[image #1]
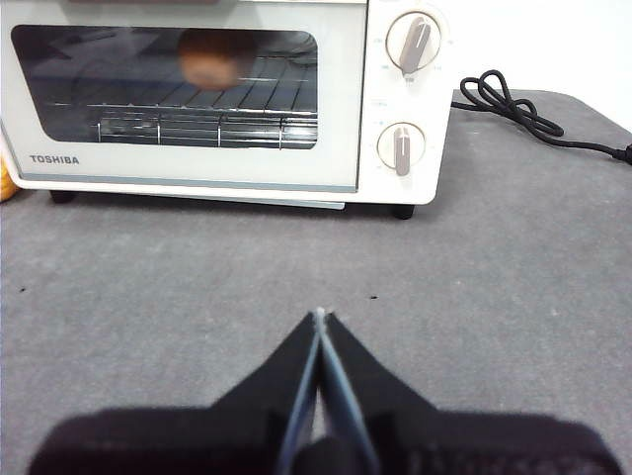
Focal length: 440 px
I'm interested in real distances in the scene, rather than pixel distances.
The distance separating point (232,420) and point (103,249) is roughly 34 cm.
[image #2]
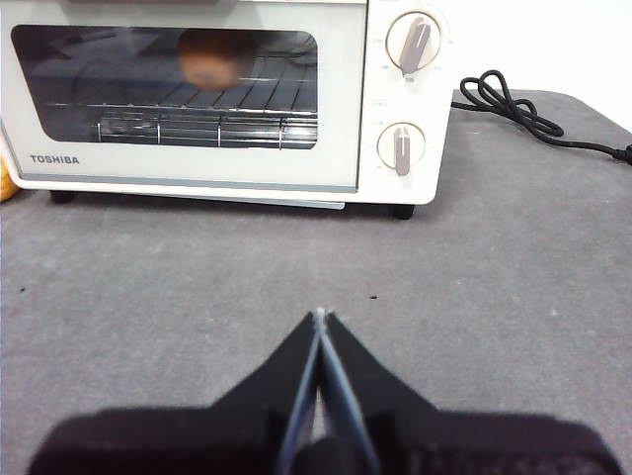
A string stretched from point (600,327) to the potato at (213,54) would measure 32 cm.
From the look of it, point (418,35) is 29 cm from the camera.
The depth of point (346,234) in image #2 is 38 cm.
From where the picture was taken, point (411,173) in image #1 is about 35 cm away.
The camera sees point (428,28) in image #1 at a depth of 29 cm.
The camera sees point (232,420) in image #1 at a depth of 6 cm.
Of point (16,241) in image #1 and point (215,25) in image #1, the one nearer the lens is point (215,25) in image #1.
